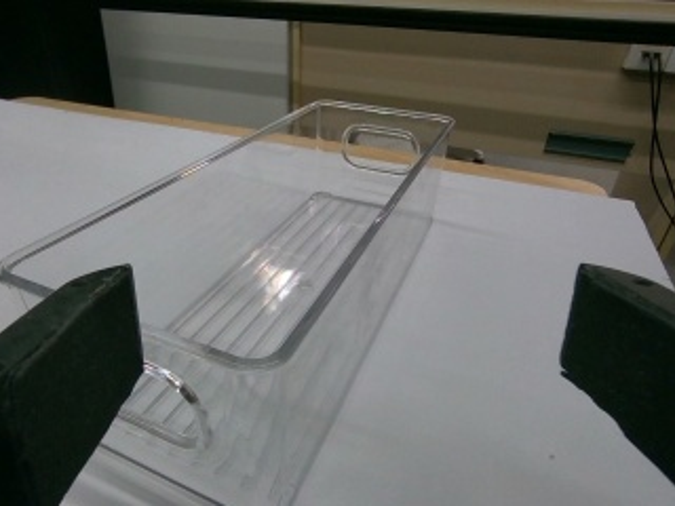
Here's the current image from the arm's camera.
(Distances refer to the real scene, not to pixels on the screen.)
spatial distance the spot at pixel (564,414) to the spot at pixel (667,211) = 1.44 meters.
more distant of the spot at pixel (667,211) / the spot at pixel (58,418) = The spot at pixel (667,211).
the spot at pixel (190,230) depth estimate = 0.22 meters.
